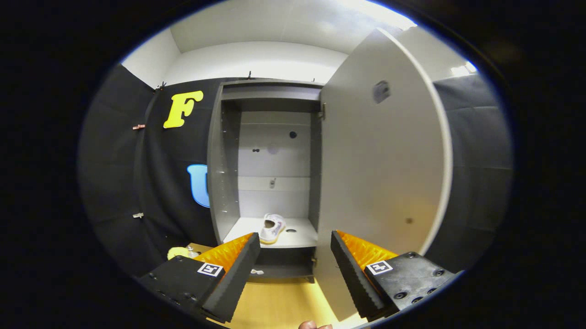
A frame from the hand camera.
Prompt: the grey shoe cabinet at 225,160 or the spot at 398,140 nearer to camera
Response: That would be the spot at 398,140.

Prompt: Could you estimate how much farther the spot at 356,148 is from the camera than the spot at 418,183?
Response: The spot at 356,148 is farther by 139 millimetres.

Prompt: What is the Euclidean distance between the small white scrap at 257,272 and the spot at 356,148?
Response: Approximately 621 millimetres.

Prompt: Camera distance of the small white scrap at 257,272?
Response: 459 millimetres from the camera.

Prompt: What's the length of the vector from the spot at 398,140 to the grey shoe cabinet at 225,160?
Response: Somewhere around 517 millimetres.

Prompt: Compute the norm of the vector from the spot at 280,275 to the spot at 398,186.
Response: 573 millimetres

